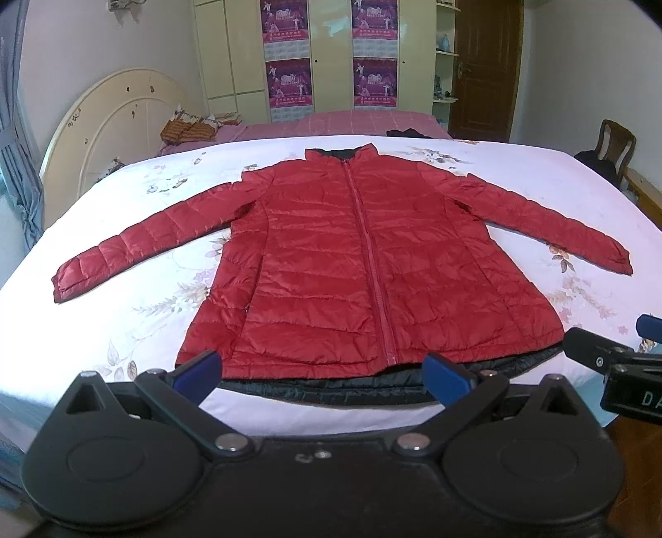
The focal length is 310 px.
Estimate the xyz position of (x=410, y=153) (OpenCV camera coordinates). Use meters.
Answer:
(0.233, -0.344, 0.765)

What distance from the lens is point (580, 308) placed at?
0.34 meters

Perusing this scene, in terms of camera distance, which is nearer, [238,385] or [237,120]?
[238,385]

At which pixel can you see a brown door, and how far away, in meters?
[486,66], 2.322 meters

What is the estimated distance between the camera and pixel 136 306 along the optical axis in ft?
1.27

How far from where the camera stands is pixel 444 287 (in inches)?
14.80

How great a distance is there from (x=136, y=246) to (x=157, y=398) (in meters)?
0.51

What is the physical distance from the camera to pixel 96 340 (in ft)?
1.11

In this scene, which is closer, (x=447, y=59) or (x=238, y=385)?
(x=238, y=385)

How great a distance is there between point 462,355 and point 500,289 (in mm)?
138

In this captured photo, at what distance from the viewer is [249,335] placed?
33.5 cm

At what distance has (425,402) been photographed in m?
0.28

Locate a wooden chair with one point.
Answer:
(617, 149)

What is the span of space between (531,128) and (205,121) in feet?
10.65

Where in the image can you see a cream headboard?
[111,124]

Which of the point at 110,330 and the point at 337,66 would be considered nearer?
the point at 110,330

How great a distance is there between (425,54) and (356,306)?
2713mm

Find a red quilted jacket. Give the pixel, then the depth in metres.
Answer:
(352, 265), 0.409 metres

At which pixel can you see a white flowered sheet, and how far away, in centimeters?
(113, 203), 65.4 centimeters

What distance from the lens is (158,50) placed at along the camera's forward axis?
1.42m

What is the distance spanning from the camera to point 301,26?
6.170 feet

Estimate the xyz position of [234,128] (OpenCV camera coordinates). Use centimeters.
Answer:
(-66.2, -112.0, 200.1)
